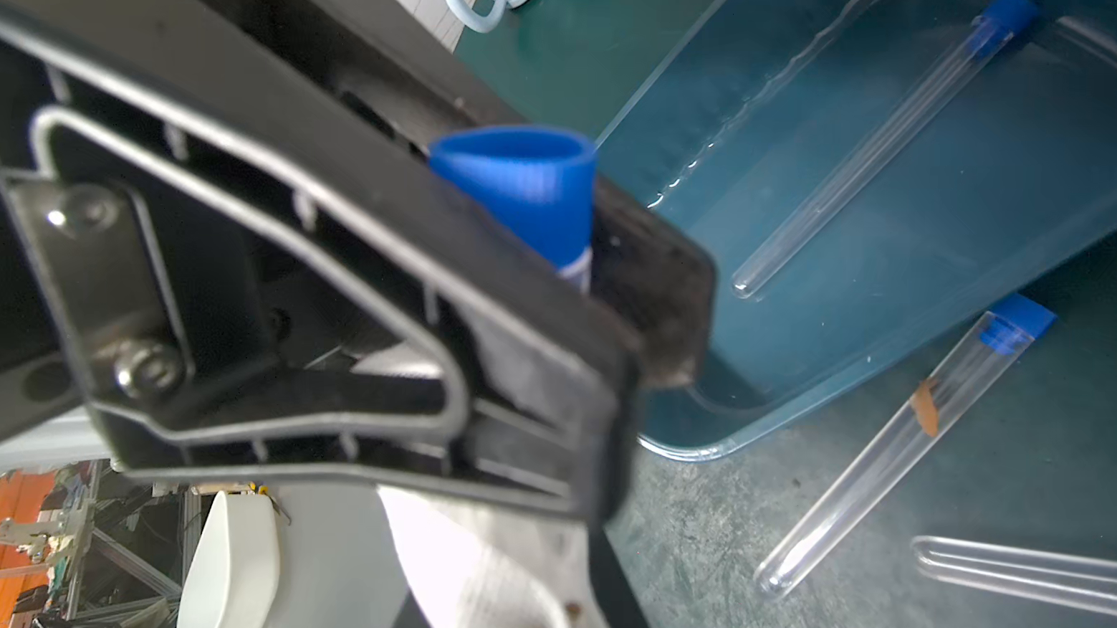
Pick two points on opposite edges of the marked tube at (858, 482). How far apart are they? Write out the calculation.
Physical size ≈ 16.0 cm
Edge pixels: (757, 586), (1034, 303)
Apparent size = √((1034 − 757)² + (586 − 303)²) = 396 px
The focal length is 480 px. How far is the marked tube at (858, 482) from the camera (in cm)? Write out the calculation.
Depth = focal length × physical size ÷ apparent size = 480 × 16.0 ÷ 396 = 19.4 cm
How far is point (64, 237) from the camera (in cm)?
6.3
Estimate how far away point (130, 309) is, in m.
0.069
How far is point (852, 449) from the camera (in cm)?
21.3
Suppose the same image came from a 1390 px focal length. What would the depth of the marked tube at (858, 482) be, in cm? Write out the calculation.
Depth = focal length × physical size ÷ apparent size = 1390 × 16.0 ÷ 396 = 56.2 cm
